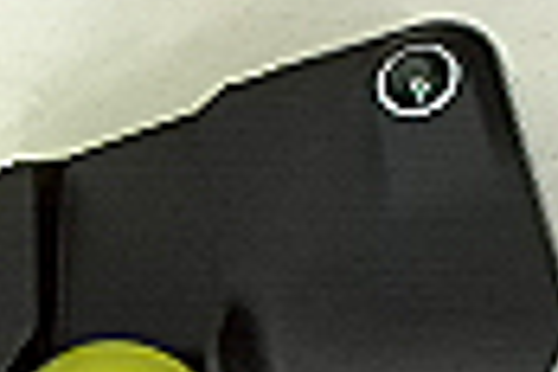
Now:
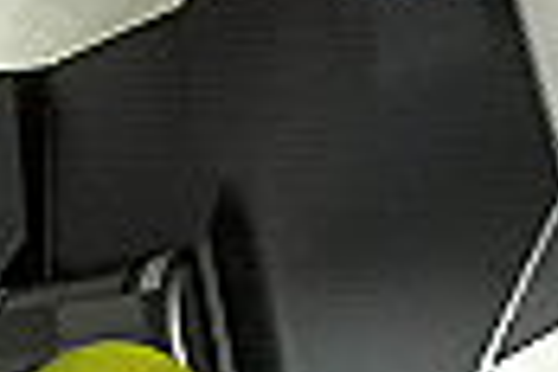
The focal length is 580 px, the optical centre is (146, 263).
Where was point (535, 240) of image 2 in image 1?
out of view
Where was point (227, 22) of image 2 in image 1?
[243, 136]
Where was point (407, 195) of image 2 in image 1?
[415, 319]
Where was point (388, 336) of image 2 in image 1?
out of view
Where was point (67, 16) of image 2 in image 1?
[88, 102]
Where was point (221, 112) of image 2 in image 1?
[233, 222]
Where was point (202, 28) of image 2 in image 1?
[218, 140]
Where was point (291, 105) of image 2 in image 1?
[303, 221]
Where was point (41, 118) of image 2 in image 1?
[58, 209]
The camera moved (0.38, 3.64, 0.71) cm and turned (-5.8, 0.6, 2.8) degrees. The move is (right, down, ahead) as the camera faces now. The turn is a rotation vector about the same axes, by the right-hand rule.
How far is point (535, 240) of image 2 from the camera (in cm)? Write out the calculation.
In image 1: out of view, so can't triangulate
Estimated depth ≈ 36.2 cm
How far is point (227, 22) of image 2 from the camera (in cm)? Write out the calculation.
In image 1: (243, 136)
Lens distortion: small
Corrected for the turn = (243, 136) rotated by (5.8, -0.6, -2.8) degrees = (231, 69)
Shift in y = 69 − 22 = 47 px
Pixels from centre = 69 − 263 = -194 px
Depth = (focal length × move down − pixels from centre × move ahead) ÷ shift = (580 × 3.64 − (-194) × 0.71) ÷ 47 = (2111.2 − (-137.74)) ÷ 47 = 2248.94 ÷ 47 = 47.8 cm
